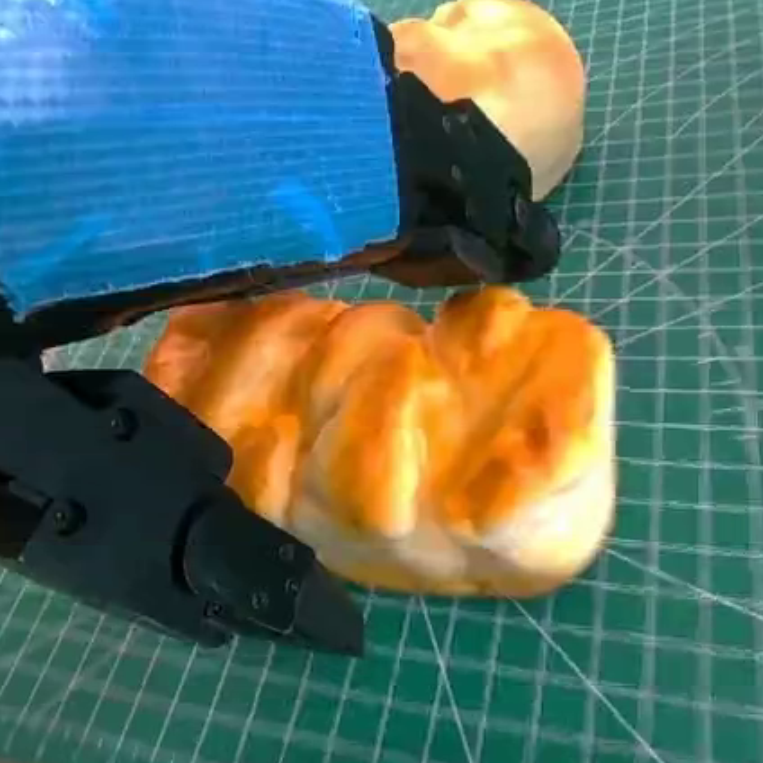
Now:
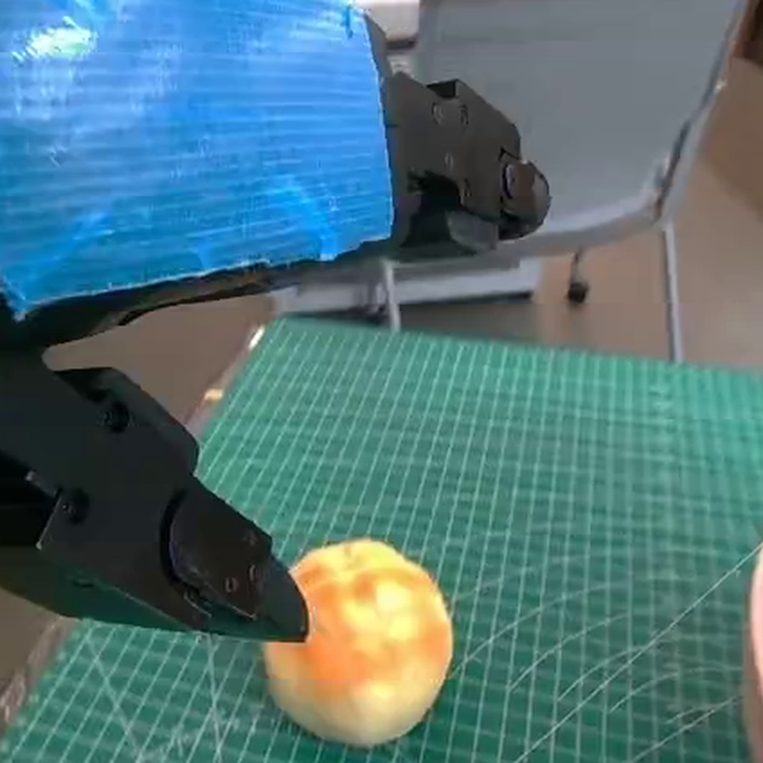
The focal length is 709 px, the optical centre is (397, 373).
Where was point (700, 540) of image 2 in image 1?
out of view
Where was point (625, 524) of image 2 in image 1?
out of view
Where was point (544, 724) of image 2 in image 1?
[724, 155]
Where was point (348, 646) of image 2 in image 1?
[442, 66]
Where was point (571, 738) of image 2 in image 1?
out of view
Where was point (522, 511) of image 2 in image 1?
out of view
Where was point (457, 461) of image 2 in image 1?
out of view
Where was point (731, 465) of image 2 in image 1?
out of view
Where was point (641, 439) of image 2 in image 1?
out of view
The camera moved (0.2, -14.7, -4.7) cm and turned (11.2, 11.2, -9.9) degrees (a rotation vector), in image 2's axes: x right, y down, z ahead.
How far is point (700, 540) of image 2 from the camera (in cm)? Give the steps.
Same point in image 1: out of view, so can't triangulate
Depth by eye ≈ 34.2 cm
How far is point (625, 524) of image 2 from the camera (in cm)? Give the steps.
Same point in image 1: out of view, so can't triangulate
Depth by eye ≈ 35.2 cm
